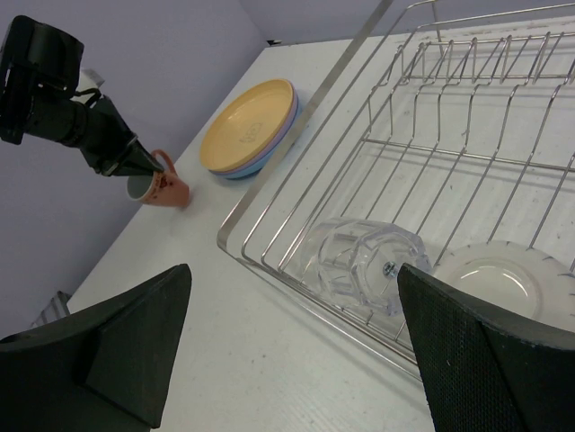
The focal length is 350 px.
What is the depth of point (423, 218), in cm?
36.9
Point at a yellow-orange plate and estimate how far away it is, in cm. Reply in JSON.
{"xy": [250, 121], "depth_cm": 62.2}
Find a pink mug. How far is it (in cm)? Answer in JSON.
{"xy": [164, 189], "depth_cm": 56.2}
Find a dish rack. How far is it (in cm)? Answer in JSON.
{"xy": [454, 148], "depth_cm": 39.3}
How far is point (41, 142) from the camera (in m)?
0.62
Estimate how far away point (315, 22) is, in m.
0.69
